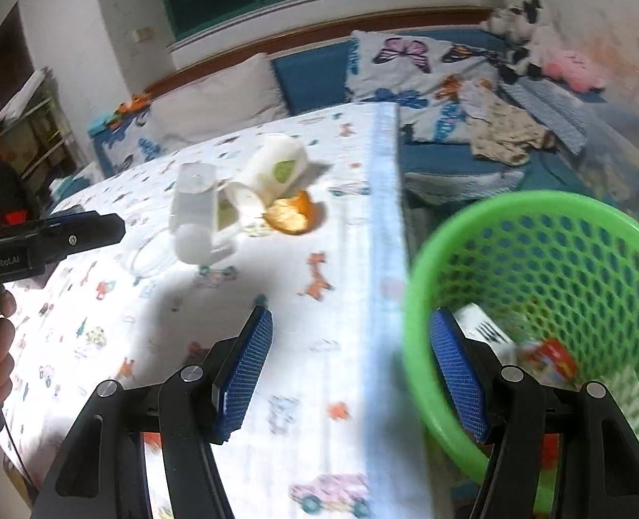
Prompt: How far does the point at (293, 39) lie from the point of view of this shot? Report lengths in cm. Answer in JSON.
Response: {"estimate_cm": 123.6}

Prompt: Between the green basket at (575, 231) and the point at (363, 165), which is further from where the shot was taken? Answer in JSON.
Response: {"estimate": "point at (363, 165)"}

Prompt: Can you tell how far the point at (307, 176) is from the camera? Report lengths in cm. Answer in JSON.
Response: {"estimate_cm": 37.5}

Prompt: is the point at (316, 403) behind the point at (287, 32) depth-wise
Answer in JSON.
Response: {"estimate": false}

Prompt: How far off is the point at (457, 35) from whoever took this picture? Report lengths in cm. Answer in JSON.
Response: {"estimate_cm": 90.6}

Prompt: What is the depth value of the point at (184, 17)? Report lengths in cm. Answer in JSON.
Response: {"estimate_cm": 153.9}

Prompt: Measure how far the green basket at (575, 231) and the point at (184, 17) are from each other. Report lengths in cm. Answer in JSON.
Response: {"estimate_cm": 245.2}

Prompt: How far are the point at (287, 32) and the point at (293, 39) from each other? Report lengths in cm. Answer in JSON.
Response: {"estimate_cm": 17.2}

